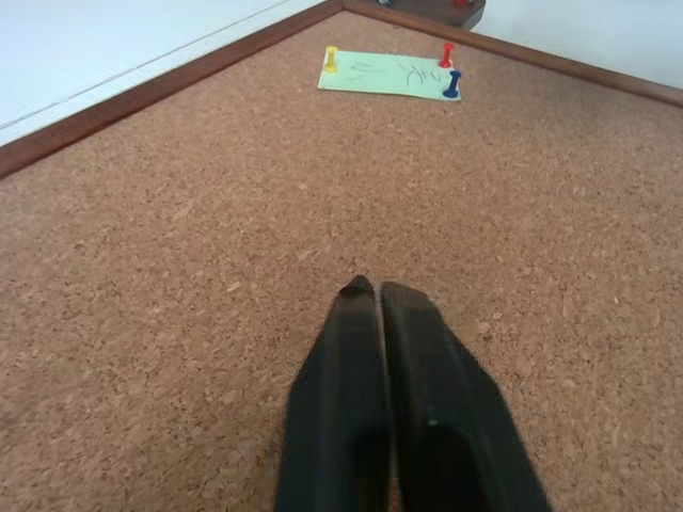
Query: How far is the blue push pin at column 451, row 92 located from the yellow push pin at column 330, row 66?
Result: 7cm
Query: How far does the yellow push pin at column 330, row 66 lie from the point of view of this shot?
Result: 24cm
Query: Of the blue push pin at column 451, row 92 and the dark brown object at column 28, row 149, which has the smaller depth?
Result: The dark brown object
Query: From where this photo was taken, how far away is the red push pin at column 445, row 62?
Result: 24cm
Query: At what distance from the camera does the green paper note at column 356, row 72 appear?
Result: 23cm
